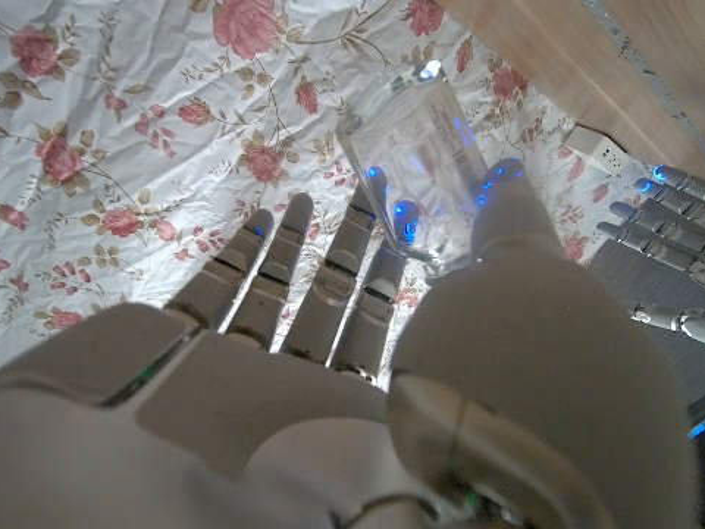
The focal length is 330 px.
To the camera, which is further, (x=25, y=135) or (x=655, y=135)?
(x=655, y=135)

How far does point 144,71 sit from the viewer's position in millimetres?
412

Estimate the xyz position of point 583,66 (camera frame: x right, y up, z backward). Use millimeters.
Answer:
(296, 234, -457)

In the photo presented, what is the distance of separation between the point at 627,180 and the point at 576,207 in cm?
11.4

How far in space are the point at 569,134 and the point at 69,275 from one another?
1023mm

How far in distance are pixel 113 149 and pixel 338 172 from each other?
34.0cm

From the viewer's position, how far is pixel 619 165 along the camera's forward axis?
798 millimetres

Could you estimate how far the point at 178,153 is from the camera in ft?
1.559

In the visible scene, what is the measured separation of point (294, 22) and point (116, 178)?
32.4 cm

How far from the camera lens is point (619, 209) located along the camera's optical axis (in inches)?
16.66

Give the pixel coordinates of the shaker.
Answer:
[404,155]

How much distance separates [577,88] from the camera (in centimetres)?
55.6

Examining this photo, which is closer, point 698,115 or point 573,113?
point 698,115

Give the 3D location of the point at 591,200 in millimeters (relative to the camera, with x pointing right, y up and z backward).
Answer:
(612, 150, -906)

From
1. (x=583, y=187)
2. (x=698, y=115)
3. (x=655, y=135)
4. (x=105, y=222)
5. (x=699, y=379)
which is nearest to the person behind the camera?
(x=698, y=115)

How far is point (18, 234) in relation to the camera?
45.2 cm

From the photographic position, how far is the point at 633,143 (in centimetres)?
69.3

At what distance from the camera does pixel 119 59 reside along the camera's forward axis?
398 mm
